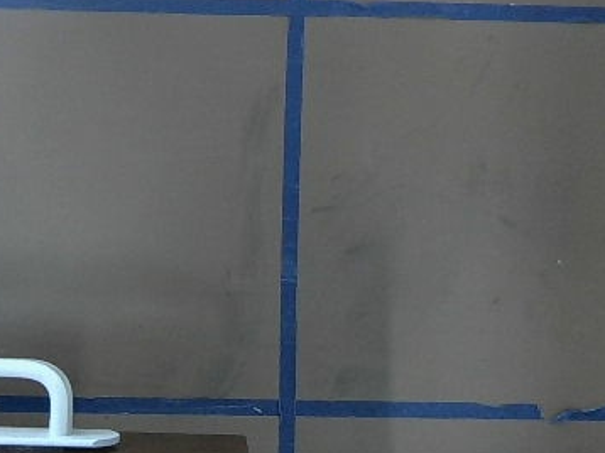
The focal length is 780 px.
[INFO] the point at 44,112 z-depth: 45.9 cm
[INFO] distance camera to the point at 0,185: 45.7 cm
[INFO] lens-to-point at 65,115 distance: 46.0 cm
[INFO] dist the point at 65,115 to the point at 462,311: 26.7 cm
